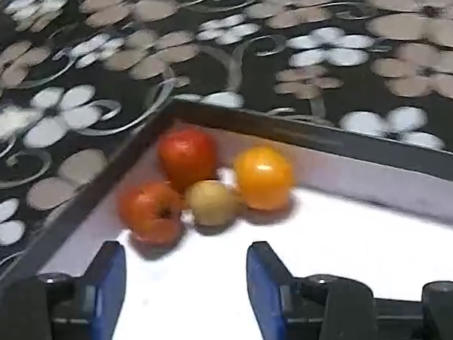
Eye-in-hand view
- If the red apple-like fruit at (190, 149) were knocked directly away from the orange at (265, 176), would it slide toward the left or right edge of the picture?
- Left.
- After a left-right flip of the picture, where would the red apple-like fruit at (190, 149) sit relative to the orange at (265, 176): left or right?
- Right.
